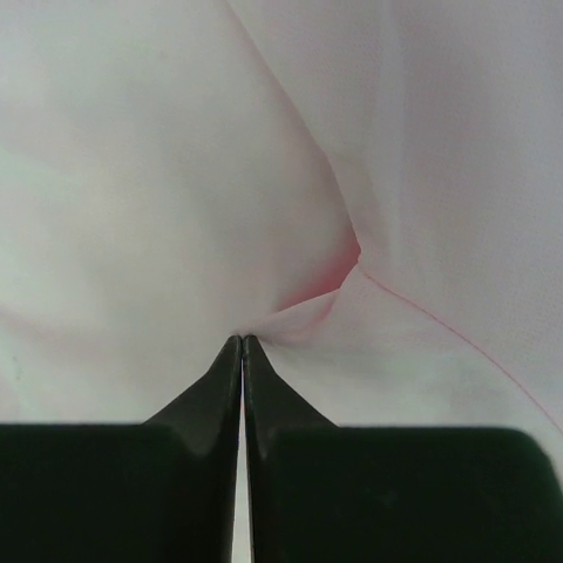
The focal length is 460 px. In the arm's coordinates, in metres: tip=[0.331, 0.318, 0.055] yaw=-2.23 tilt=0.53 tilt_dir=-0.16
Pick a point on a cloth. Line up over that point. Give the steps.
Cloth: at (372, 187)
Spot straight below the gripper: (269, 298)
Gap right in the picture ≈ 0.034 m
Gap up in the picture ≈ 0.047 m
Picture right, in the arm's axes = (cos(yaw), sin(yaw)) = (cos(-2.23), sin(-2.23)) = (-0.612, -0.790)
Picture up, in the arm's axes = (-sin(yaw), cos(yaw)) = (0.790, -0.612)
Move = gap right * picture right + gap up * picture up = 0.034 * (-0.612, -0.790) + 0.047 * (0.790, -0.612) = (0.016, -0.056) m
New position = tip + move = (0.331, 0.318) + (0.016, -0.056) = (0.347, 0.262) m
Distance to move = sqrt(0.016^2 + (-0.056)^2) = 0.058 m
Lined up already (within 0.02 m)? 0.058 >= 0.02, so no
